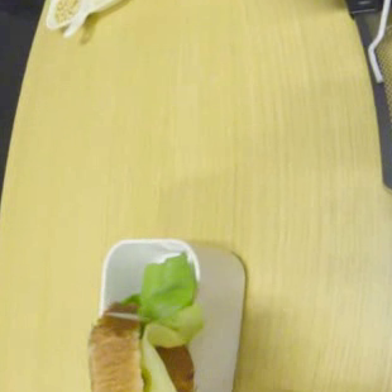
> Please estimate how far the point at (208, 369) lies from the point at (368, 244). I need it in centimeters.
11.1 cm.
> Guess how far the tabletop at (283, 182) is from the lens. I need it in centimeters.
24.0 cm.
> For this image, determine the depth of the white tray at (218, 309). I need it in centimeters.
20.6 cm.
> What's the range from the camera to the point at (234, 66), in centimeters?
28.9 cm.
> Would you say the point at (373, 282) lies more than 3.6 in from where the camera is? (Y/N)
Y.
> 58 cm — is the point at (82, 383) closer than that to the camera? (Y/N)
Y.
